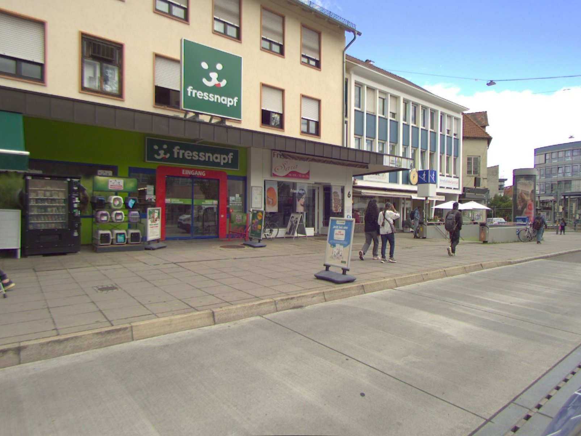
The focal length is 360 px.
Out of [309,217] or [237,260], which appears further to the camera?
[309,217]

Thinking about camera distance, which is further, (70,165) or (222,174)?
(222,174)

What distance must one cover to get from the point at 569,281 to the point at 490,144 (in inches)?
1298

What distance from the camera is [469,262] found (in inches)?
375

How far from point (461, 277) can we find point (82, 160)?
10.7m

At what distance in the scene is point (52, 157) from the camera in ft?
33.6

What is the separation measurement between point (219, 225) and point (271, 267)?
6.04 metres

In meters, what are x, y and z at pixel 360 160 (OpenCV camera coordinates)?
(2.95, -2.34, 15.03)

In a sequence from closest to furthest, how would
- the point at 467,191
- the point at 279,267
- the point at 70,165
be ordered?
the point at 279,267 < the point at 70,165 < the point at 467,191

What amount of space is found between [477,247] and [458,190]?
1723 centimetres

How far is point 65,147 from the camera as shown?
10.4 m

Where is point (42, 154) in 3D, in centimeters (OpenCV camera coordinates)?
(-688, -169, 1010)

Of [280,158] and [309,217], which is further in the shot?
[309,217]

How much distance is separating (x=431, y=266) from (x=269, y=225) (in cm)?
661

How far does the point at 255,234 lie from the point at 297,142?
356 centimetres

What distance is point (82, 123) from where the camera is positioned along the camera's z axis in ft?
35.0

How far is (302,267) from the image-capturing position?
8.05 metres

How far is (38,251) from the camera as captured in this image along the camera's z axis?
8756 millimetres

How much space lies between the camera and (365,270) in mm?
7889

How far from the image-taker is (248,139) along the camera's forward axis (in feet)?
38.4

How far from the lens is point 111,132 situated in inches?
440

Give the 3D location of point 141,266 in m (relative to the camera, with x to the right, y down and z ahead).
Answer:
(-3.17, 0.99, 7.74)

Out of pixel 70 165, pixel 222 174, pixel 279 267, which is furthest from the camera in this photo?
pixel 222 174
